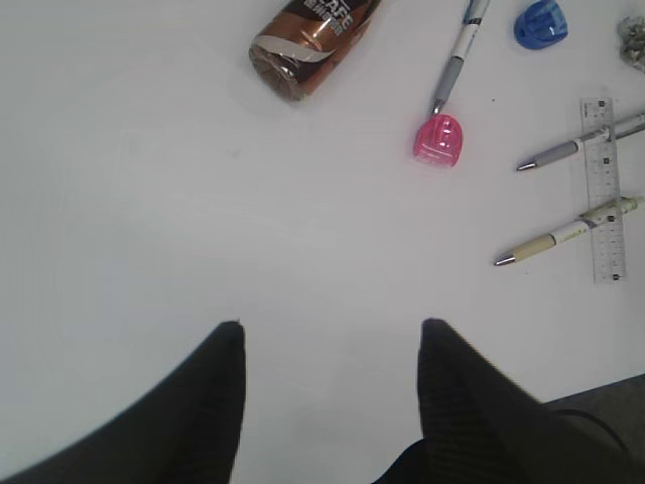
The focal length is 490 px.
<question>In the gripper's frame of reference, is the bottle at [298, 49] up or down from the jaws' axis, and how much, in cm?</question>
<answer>6.2cm up</answer>
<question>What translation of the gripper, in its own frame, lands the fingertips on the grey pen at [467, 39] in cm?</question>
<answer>11.7cm right, 6.8cm up, 34.9cm forward</answer>
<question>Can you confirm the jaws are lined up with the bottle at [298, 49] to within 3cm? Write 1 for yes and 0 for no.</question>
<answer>0</answer>
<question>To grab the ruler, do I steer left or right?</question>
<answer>right</answer>
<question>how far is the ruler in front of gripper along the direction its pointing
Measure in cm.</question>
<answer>around 33.2cm</answer>
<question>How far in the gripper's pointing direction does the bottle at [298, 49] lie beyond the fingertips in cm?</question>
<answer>around 27.5cm</answer>
